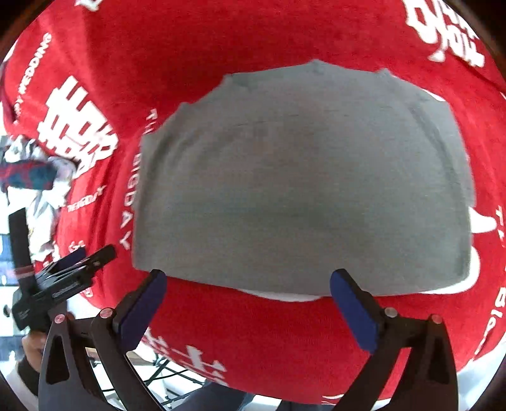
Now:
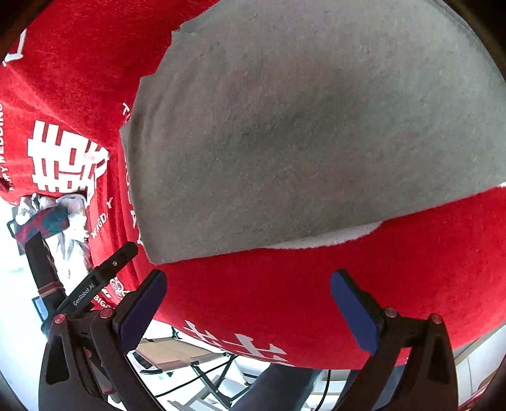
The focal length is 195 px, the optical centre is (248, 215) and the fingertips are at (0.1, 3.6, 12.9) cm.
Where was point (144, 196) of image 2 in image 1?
[149, 211]
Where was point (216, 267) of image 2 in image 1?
[191, 290]
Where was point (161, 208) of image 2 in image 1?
[162, 228]
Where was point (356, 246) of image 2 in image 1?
[301, 307]
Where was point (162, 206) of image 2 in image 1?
[164, 228]
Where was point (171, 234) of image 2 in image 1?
[164, 253]
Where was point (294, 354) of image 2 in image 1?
[233, 373]
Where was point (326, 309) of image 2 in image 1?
[268, 343]
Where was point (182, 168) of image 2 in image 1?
[196, 209]
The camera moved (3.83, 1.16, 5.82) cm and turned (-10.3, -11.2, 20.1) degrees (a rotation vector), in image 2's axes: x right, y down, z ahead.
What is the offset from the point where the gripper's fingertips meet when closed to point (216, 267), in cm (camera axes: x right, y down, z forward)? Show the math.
Same point in image 1: (191, 290)
Lens distortion: small
Corrected for the turn = (191, 290) rotated by (10.3, 11.2, -20.1) degrees = (253, 258)
Disparity in x = 253 − 216 = 37 px
Pixels from centre = 253 − 248 = 5 px
Depth = (focal length × move right − pixels from centre × move ahead) ÷ disparity = (195 × 3.83 − 5 × 5.82) ÷ 37 = (746.85 − 29.1) ÷ 37 = 717.75 ÷ 37 = 19.4 cm
Right of the camera ≈ -3.3 cm
Down from the camera ≈ 5.4 cm
From the fingertips = (right, down, depth) − fingertips = (-3.3, 5.4, 19.4) − (0.1, 3.6, 12.9) = (-3.4, 1.8, 6.5) cm
Between the fingers? no
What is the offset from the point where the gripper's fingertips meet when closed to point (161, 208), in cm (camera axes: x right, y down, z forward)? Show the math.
Same point in image 1: (162, 228)
Lens distortion: small
Corrected for the turn = (162, 228) rotated by (10.3, 11.2, -20.1) degrees = (207, 214)
Disparity in x = 207 − 161 = 46 px
Pixels from centre = 207 − 248 = -41 px
Depth = (focal length × move right − pixels from centre × move ahead) ÷ disparity = (195 × 3.83 − (-41) × 5.82) ÷ 46 = (746.85 − (-238.62)) ÷ 46 = 985.47 ÷ 46 = 21.4 cm
Right of the camera ≈ -10.3 cm
Down from the camera ≈ -0.9 cm
From the fingertips = (right, down, depth) − fingertips = (-10.3, -0.9, 21.4) − (0.1, 3.6, 12.9) = (-10.4, -4.5, 8.5) cm
Between the fingers? no
